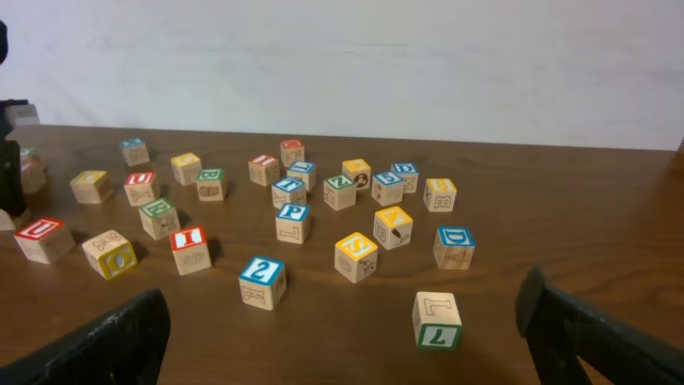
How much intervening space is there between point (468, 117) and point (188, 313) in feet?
1.655

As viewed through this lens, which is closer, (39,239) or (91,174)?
(39,239)

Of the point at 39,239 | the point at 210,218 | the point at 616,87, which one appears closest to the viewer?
the point at 39,239

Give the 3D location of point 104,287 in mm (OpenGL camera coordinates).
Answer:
(-213, -87, -311)

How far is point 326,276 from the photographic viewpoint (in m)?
0.327

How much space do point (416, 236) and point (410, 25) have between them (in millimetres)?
326

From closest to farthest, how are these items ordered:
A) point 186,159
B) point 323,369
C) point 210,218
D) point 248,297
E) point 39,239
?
point 323,369, point 248,297, point 39,239, point 210,218, point 186,159

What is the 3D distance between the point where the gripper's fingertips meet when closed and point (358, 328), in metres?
0.198

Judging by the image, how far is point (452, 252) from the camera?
0.324m

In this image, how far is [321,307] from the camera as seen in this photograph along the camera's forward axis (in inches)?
11.65

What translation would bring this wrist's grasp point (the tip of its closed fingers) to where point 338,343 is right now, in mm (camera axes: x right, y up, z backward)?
(0, -83, -171)

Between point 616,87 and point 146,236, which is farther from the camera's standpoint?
point 616,87

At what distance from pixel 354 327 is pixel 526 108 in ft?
1.578

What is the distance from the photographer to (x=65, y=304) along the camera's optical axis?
0.295 m

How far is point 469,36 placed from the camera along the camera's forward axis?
0.516 metres

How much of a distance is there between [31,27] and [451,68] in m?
0.670

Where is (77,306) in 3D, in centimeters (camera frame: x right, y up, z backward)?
(-22.4, -9.9, -29.4)

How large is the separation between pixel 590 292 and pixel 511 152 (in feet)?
0.995

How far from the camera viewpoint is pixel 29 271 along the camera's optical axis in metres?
0.328

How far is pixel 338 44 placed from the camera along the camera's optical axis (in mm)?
534

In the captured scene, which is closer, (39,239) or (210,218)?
(39,239)

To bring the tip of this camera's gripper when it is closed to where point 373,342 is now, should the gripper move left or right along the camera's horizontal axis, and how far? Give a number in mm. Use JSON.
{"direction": "right", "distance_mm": 27}

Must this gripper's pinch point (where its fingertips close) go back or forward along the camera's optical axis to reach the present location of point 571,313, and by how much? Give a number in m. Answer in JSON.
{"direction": "back", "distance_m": 0.020}

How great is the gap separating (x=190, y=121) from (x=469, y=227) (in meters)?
0.496

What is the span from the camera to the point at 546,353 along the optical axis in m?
0.084

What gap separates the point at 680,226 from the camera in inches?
15.75

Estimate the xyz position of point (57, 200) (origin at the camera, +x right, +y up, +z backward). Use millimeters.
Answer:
(-354, -12, -431)
